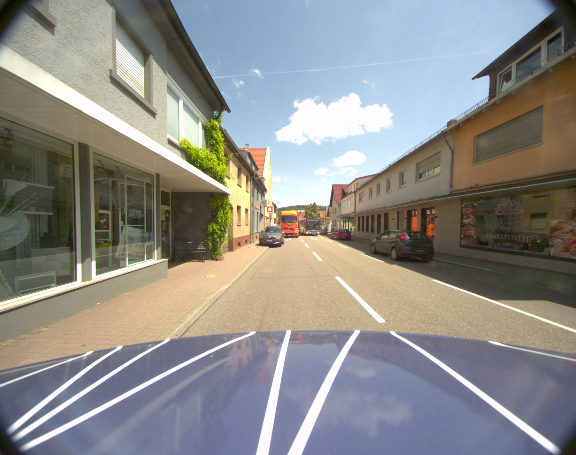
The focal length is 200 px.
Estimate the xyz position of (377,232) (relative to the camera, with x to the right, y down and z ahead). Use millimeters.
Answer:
(9382, 334, 21564)

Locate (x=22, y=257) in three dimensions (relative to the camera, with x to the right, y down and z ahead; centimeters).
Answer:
(-425, 44, 322)

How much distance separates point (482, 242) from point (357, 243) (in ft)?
38.1

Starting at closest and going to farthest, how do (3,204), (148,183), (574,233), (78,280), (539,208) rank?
(3,204), (78,280), (148,183), (574,233), (539,208)

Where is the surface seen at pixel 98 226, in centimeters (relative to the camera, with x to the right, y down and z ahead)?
(-417, -6, 443)

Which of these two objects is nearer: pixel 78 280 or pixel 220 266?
pixel 78 280

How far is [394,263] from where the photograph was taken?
947 centimetres

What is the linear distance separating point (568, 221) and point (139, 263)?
13.2 m

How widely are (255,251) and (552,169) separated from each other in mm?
13378

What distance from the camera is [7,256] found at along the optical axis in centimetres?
277

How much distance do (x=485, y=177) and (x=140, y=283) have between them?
13403 millimetres

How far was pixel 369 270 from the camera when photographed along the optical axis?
7587 mm

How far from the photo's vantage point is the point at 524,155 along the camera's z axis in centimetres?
749

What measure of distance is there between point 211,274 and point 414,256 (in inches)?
313

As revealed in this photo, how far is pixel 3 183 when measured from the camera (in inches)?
121

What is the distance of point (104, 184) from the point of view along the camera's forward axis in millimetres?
5189

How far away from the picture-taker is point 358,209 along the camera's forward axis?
96.0 feet

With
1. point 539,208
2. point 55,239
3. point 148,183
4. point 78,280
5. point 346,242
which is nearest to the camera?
point 78,280

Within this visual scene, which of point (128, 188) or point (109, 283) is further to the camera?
point (128, 188)

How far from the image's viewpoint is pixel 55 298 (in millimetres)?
3144

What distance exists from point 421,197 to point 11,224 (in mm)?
16713

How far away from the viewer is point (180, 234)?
28.8 ft

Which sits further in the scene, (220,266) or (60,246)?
(220,266)
